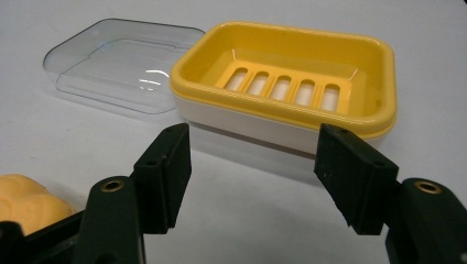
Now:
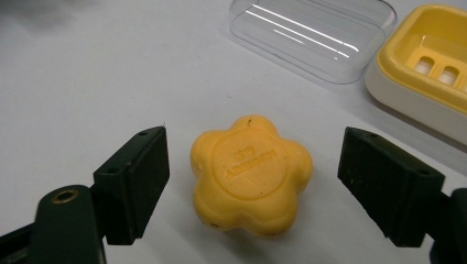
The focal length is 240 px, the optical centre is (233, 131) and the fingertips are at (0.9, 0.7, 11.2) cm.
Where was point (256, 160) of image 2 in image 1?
out of view
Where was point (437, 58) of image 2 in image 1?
[250, 67]
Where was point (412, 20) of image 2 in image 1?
[200, 43]
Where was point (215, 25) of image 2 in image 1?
[35, 87]
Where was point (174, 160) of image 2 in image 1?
out of view
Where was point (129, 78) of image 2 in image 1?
out of view
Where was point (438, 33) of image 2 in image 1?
[244, 45]
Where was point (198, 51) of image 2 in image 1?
[8, 116]
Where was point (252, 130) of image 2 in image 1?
out of view
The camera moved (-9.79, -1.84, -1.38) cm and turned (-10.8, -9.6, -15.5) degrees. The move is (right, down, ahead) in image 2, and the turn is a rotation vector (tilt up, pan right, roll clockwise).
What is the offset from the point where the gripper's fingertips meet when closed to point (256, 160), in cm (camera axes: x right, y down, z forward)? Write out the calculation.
In image 1: out of view, so can't triangulate
Depth ≈ 11.5 cm
Right of the camera = (x - centre x) × depth / focal length = (256 - 233) × 11.5 / 240 = 1.1 cm
Down from the camera = (y - centre y) × depth / focal length = (160 - 131) × 11.5 / 240 = 1.4 cm
Offset = (right, down, depth) - fingertips = (1.1, 1.4, 11.5) - (0.9, 0.7, 11.2) = (0.2, 0.7, 0.3) cm
Would the fingertips close on that exact spot? yes
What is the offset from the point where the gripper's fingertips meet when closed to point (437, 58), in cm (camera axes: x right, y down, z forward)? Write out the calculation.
In image 1: (250, 67)
Lens distortion: small
Corrected for the turn = (250, 67) rotated by (10.8, 9.6, 15.5) degrees = (319, 26)
Shift in x = 319 - 437 = -118 px
Pixels from centre = 319 - 233 = 86 px
Depth = (focal length × move right - pixels from centre × move ahead) / shift = (240 × (-9.79) - 86 × (-1.38)) / (-118) = (-2349.6 - (-118.68)) / (-118) = -2230.92 / (-118) = 18.9 cm
Right of the camera ≈ 16.3 cm
Down from the camera ≈ -5.8 cm
Offset = (right, down, depth) - fingertips = (16.3, -5.8, 18.9) - (0.9, 0.7, 11.2) = (15.4, -6.5, 7.7) cm
Would the fingertips close on that exact spot? no
